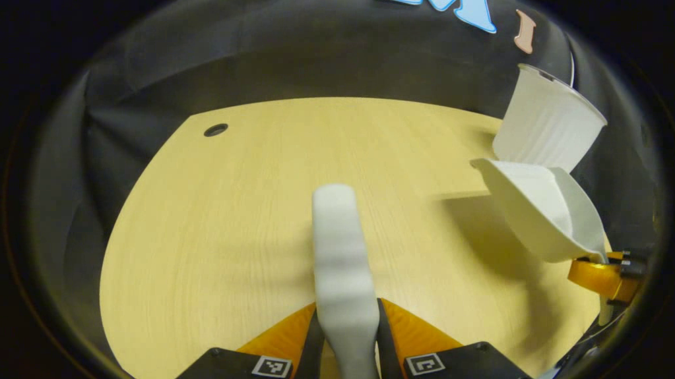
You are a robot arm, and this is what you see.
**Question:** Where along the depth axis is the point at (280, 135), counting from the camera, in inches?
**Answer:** Roughly 14.8 in from the viewpoint.

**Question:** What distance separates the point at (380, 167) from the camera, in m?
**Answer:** Somewhere near 0.314 m.

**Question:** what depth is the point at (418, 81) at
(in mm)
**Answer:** That's 466 mm.

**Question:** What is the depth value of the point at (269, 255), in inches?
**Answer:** Its depth is about 8.2 in.

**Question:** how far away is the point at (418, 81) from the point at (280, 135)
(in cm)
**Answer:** Around 39.9 cm.

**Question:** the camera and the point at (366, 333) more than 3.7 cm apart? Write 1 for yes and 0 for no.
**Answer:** 1

